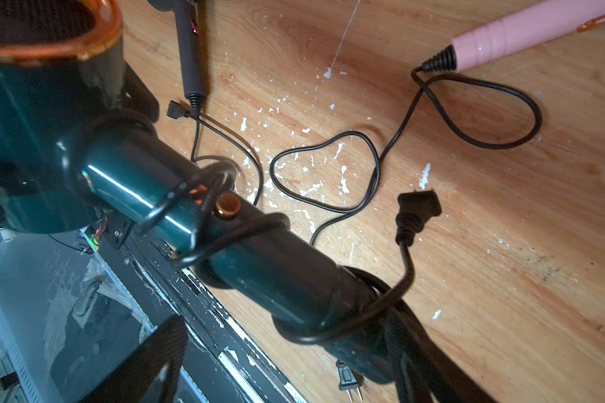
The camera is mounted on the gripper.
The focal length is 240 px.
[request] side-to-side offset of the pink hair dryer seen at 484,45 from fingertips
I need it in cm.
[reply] 19.1 cm to the right
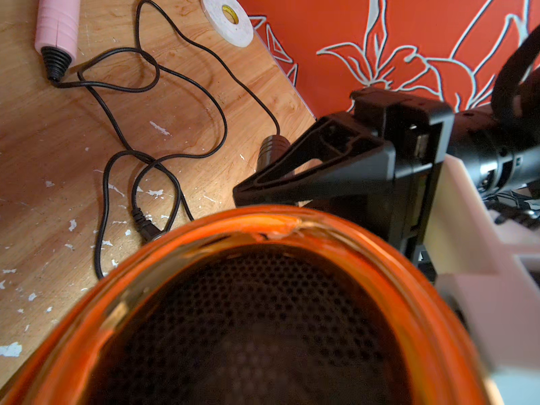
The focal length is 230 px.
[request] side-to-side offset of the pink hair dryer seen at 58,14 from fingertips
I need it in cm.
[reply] 23.0 cm to the left
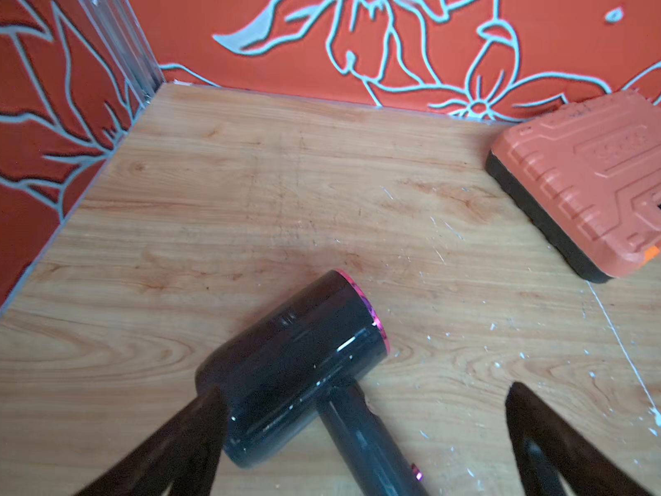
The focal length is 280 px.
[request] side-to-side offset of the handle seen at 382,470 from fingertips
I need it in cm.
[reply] 1.1 cm to the right
